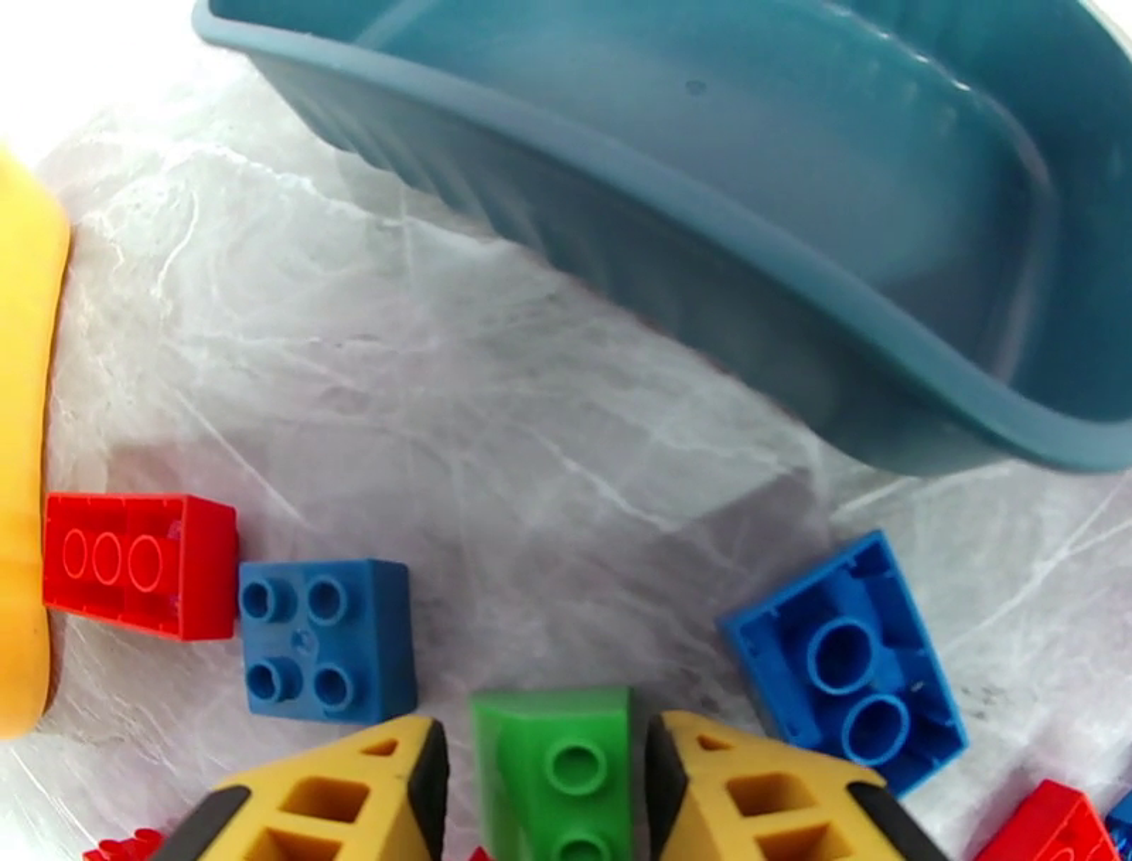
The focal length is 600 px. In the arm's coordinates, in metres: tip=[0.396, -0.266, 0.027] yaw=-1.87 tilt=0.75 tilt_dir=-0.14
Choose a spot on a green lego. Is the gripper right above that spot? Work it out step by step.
Green lego: pixel (558, 779)
Going straight down, the gripper lands at: (562, 735)
Gap right in the picture ~ 0.000 m
Gap up in the picture ~ -0.004 m
Picture right, in the arm's axes = (cos(yaw), sin(yaw)) = (cos(-1.87), sin(-1.87)) = (-0.295, -0.956)
Picture up, in the arm's axes = (-sin(yaw), cos(yaw)) = (0.956, -0.295)
Move = gap right * picture right + gap up * picture up = 0.000 * (-0.295, -0.956) + (-0.004) * (0.956, -0.295) = (-0.004, 0.001) m
New position = tip + move = (0.396, -0.266) + (-0.004, 0.001) = (0.392, -0.265) m
Length of the move = sqrt((-0.004)**2 + 0.001**2) = 0.004 m
Lined up (within 0.02 m)? 0.004 < 0.02, so yes
